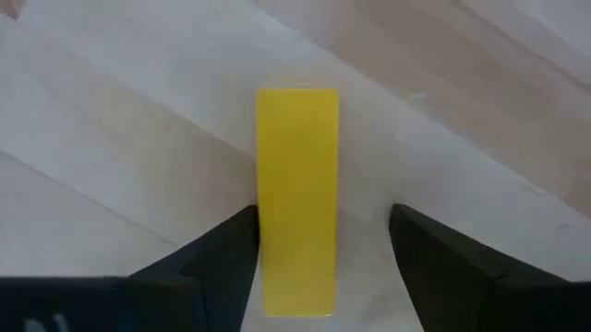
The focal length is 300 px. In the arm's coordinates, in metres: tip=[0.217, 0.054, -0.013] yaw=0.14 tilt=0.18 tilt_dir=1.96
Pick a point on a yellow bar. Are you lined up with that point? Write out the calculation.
Yellow bar: at (297, 198)
Spot straight below the gripper: (326, 218)
Error right in the picture ~ -0.010 m
Error up in the picture ~ 0.013 m
Picture right, in the arm's axes = (cos(yaw), sin(yaw)) = (cos(0.14), sin(0.14)) = (0.990, 0.140)
Picture up, in the arm's axes = (-sin(yaw), cos(yaw)) = (-0.140, 0.990)
Move = error right * picture right + error up * picture up = -0.010 * (0.990, 0.140) + 0.013 * (-0.140, 0.990) = (-0.012, 0.011) m
Goal = tip + move = (0.217, 0.054) + (-0.012, 0.011) = (0.205, 0.065) m
Length of the move = sqrt((-0.012)**2 + 0.011**2) = 0.016 m
Lined up (within 0.02 m)? 0.016 < 0.02, so yes
